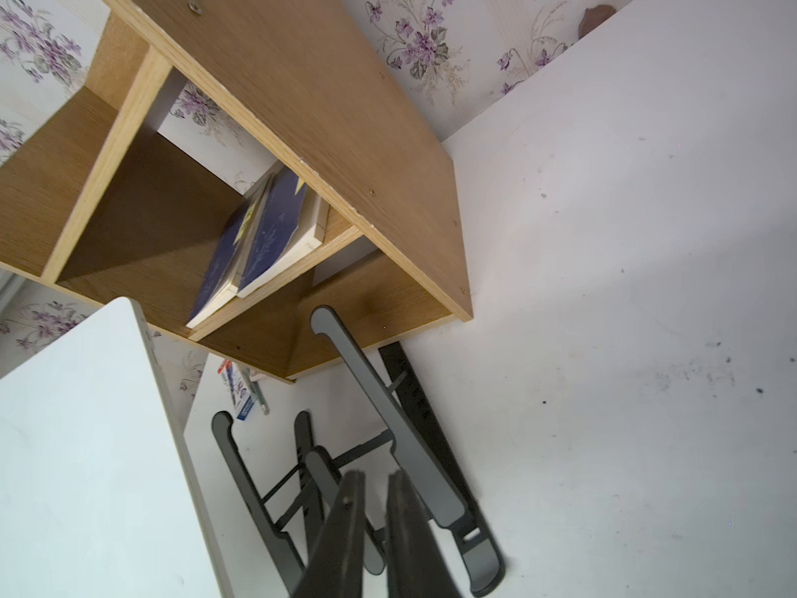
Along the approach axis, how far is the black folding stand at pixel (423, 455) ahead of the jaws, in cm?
about 12.8 cm

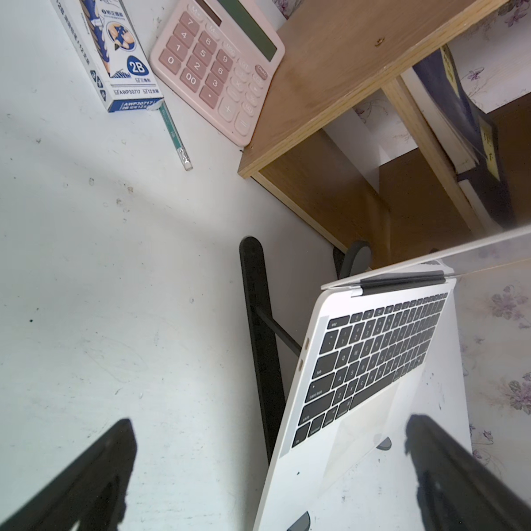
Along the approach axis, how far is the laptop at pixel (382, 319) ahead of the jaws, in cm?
about 14.3 cm

